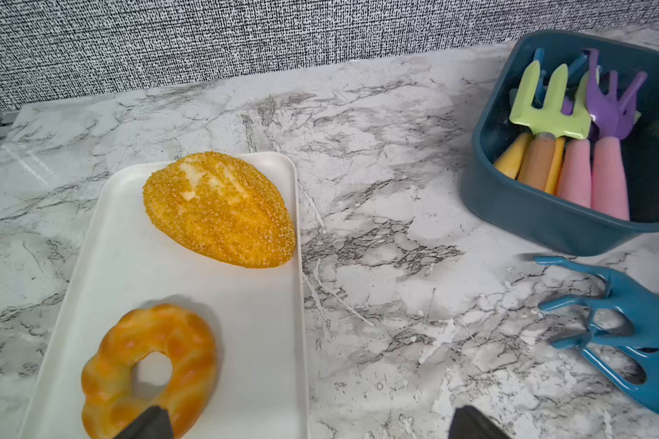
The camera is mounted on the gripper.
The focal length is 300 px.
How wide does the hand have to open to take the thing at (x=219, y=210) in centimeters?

About 8.9 cm

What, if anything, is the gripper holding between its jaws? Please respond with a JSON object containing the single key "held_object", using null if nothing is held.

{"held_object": null}

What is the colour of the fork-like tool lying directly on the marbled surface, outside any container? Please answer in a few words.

Teal blue

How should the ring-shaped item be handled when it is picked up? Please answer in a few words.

Grip it gently, without squeezing.

